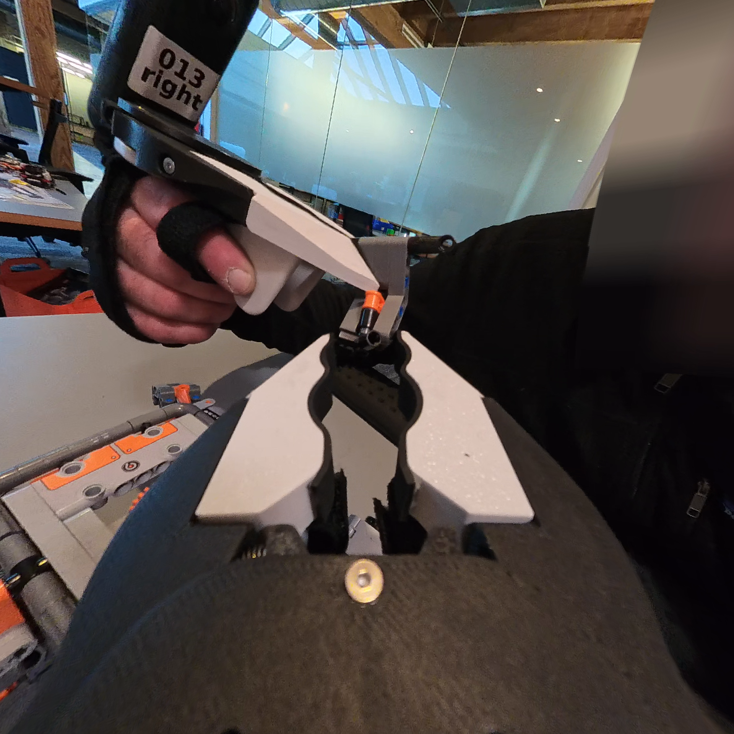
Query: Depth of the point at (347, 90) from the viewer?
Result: 2.19 meters.
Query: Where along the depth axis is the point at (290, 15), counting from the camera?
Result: 3.42 meters.
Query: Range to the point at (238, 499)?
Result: 0.07 meters.
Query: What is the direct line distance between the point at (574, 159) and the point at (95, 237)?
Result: 2.00 meters.
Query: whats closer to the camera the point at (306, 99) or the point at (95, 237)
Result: The point at (95, 237).
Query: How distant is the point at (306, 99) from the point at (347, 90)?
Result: 0.45 meters.
